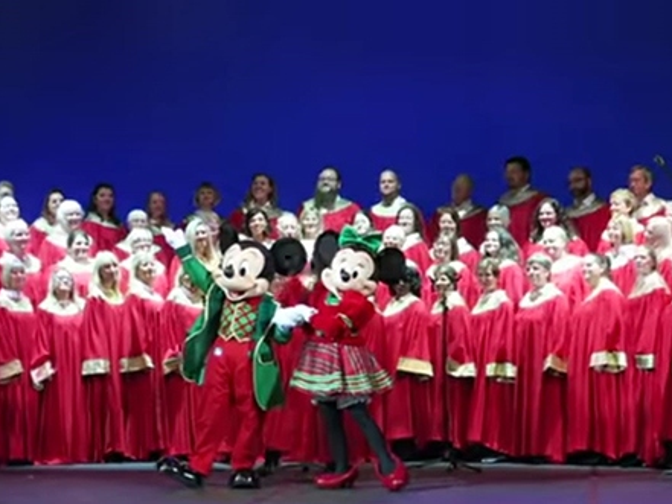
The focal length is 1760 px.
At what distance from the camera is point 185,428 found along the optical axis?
1109cm

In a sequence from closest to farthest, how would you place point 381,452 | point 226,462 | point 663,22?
1. point 381,452
2. point 226,462
3. point 663,22

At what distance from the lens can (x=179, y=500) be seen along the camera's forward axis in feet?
29.8

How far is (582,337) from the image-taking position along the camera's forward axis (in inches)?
430

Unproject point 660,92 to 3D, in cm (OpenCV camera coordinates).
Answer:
(244, -120, 1324)

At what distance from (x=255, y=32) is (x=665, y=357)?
489cm

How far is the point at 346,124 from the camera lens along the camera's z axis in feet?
45.5

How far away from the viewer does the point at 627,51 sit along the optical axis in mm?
13337

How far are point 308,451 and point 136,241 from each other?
182cm

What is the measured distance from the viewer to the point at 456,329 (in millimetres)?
11094

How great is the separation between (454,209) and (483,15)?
1950 millimetres

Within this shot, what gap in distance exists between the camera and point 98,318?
11148 mm

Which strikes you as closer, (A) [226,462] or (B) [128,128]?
(A) [226,462]

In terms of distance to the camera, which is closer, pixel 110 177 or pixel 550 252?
pixel 550 252

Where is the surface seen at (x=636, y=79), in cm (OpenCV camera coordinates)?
(227, -130, 1330)

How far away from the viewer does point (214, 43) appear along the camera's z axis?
553 inches

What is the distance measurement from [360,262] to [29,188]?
509cm

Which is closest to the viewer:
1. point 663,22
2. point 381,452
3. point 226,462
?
point 381,452

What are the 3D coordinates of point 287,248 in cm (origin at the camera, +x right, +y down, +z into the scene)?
(-28, -2, 995)

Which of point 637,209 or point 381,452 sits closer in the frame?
point 381,452

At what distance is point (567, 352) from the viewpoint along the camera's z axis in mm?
10962

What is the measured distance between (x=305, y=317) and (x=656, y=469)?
2539 mm

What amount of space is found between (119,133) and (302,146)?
1473 mm
